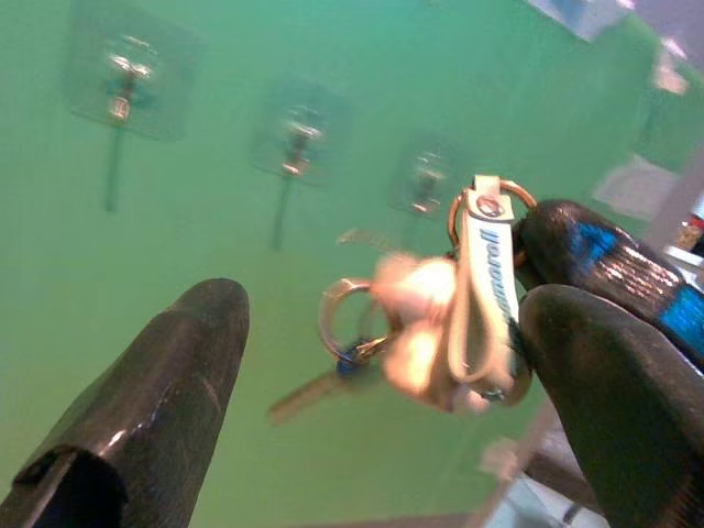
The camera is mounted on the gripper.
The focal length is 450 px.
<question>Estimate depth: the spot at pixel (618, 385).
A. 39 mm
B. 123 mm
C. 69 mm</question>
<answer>C</answer>
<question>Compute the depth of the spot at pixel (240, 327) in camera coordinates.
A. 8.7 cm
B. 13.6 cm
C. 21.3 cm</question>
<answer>A</answer>
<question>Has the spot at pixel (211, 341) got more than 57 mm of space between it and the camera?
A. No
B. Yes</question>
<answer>B</answer>
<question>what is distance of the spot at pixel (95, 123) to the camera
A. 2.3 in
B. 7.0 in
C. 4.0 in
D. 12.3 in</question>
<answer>D</answer>
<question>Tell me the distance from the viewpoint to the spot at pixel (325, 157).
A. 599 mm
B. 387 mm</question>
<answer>B</answer>
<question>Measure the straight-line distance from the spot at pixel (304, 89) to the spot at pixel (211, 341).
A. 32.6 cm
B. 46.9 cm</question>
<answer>A</answer>
